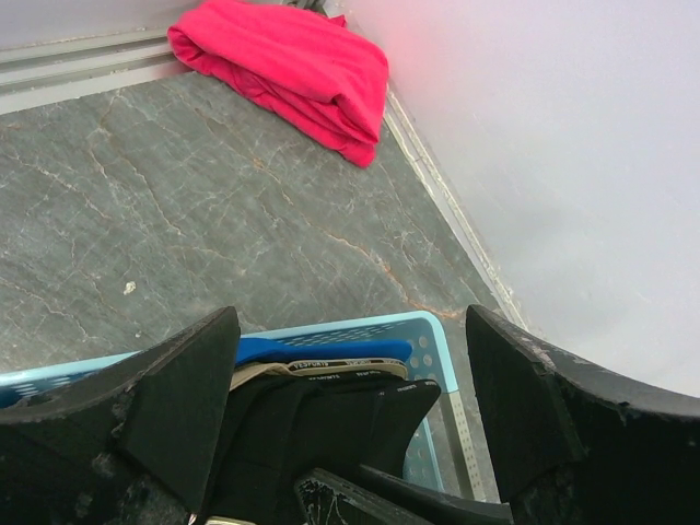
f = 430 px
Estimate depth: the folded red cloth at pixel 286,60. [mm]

384 millimeters

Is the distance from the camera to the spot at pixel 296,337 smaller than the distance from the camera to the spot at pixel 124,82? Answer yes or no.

yes

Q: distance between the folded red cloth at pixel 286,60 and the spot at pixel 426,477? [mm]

378 millimeters

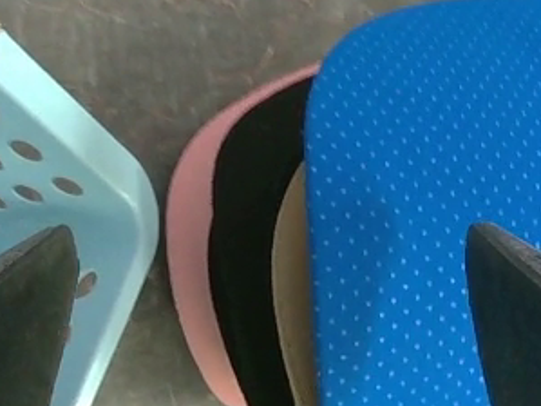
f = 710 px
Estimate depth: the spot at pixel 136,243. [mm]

181 millimeters

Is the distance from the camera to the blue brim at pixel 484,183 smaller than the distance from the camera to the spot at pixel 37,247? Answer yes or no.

no

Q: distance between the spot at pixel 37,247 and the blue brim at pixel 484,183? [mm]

110 millimeters

